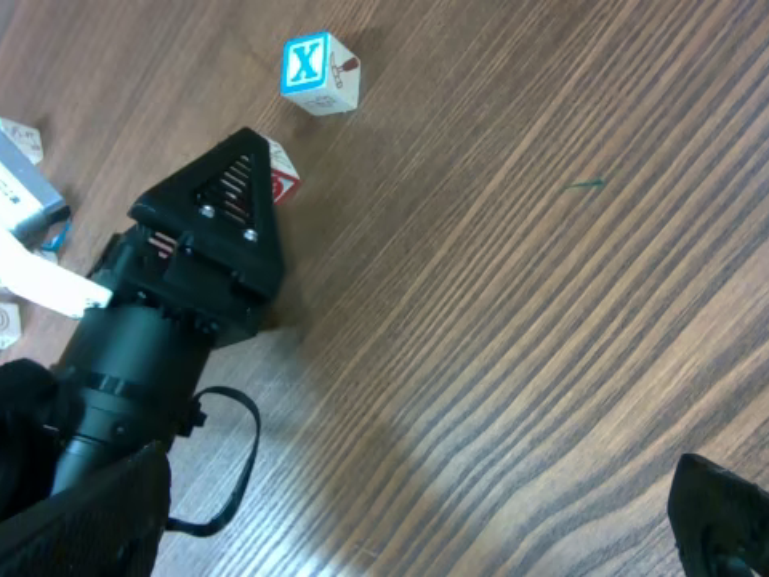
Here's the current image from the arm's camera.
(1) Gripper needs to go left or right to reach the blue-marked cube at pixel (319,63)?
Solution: Left.
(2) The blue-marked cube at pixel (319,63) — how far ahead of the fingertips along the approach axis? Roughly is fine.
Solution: 21 cm.
